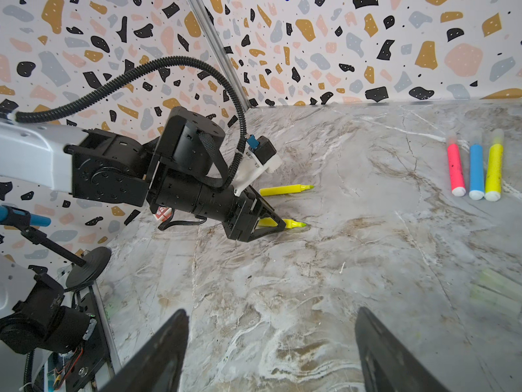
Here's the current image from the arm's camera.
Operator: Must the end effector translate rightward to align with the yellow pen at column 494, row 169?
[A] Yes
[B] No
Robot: [A]
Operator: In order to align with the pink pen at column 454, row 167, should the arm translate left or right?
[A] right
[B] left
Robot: [A]
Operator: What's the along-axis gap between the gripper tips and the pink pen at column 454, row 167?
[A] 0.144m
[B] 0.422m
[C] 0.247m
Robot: [C]
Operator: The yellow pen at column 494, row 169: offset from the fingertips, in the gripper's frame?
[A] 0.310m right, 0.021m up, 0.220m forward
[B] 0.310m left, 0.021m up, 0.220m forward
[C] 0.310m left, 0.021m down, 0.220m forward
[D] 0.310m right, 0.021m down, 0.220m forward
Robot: [D]
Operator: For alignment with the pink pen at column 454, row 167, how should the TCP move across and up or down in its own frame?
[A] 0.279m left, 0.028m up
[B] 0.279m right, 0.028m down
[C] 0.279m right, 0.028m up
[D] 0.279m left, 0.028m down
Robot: [B]
